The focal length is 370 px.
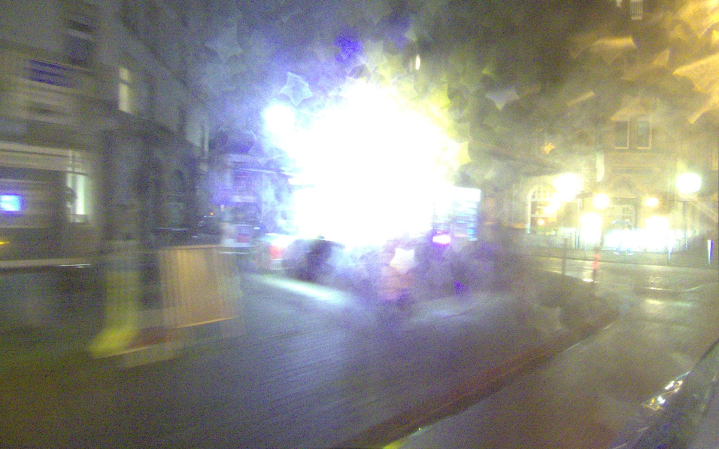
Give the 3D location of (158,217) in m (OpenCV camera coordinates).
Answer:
(-10.27, -0.14, 19.44)

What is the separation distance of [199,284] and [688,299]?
9.96 meters

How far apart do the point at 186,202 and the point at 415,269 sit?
1990cm

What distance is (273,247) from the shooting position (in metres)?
9.09

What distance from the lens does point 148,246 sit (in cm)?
1536

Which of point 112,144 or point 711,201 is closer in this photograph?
point 112,144

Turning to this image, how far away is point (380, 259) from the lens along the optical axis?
5.67 meters

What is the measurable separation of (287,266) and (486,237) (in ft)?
15.8

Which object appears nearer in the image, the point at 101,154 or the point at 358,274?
the point at 358,274

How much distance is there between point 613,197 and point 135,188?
2479 cm

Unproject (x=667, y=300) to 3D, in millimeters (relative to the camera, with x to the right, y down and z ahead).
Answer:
(6305, 1558, 7490)

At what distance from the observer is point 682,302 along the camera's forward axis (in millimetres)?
7405

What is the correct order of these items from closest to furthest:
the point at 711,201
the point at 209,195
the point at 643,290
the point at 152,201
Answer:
the point at 643,290 < the point at 152,201 < the point at 209,195 < the point at 711,201

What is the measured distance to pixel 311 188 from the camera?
9046 mm

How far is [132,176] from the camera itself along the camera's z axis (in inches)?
639

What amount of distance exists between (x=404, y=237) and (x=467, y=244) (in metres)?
2.67

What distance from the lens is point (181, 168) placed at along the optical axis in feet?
72.5

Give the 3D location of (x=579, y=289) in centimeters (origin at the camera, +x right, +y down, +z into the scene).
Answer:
(479, 142, 791)

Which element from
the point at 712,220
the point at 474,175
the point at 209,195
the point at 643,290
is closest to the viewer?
the point at 474,175

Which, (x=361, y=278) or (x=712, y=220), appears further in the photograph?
(x=712, y=220)

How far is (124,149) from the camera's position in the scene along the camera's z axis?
602 inches

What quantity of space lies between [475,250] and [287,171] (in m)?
5.48

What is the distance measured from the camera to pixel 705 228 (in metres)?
26.4
